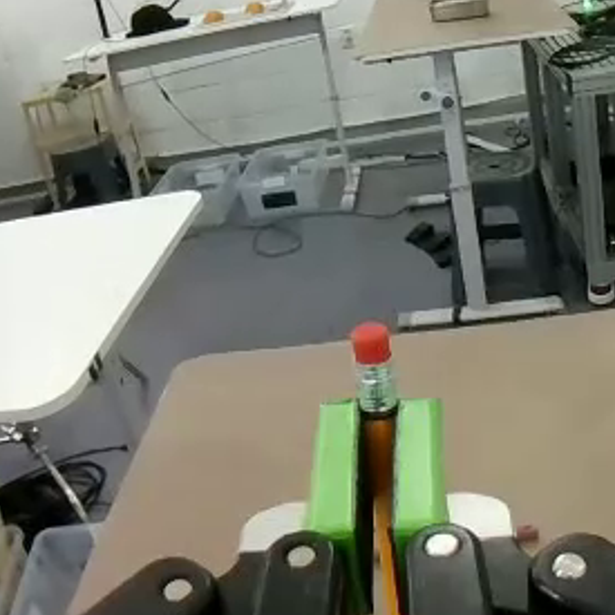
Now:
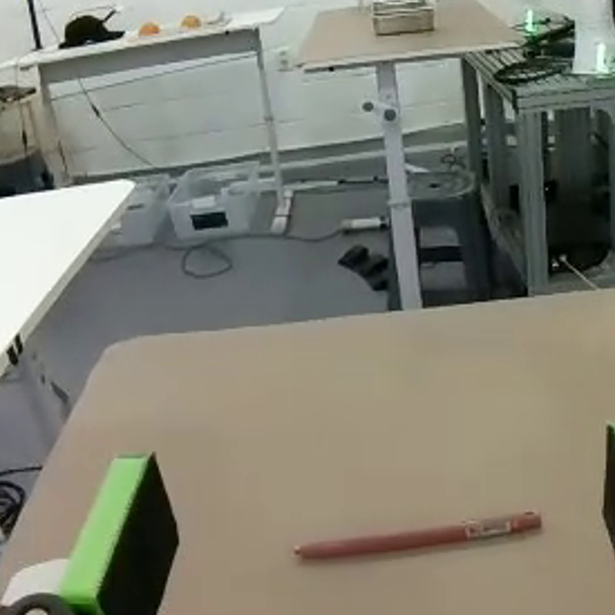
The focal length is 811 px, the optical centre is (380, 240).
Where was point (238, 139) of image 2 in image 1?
[305, 116]
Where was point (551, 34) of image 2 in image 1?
[607, 11]
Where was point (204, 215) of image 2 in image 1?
[274, 195]
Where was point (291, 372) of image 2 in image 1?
[338, 391]
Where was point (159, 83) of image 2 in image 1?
[226, 65]
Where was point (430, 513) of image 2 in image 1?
hidden
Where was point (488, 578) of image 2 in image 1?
hidden
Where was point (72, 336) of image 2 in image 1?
[148, 318]
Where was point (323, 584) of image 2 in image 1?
hidden
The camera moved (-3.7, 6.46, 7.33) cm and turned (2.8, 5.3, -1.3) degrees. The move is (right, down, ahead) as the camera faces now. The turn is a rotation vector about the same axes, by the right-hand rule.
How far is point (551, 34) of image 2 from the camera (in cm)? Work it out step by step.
Match in image 1: (607, 11)
Lens distortion: too large to triangulate
Depth by eye ~ 264.8 cm
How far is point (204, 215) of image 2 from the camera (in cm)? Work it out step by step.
Match in image 1: (274, 195)
Lens distortion: small
Corrected for the turn = (274, 195) rotated by (-2.8, -5.3, 1.3) degrees = (197, 231)
Parallax in y = 231 - 215 = 16 px
Pixels from centre = 231 - 240 = -9 px
Depth = (focal length * move down - pixels from centre * move ahead) / parallax = (811 * 6.46 - (-9) * 7.33) / 16 = (5239.06 - (-65.97)) / 16 = 5305.03 / 16 = 331.6 cm
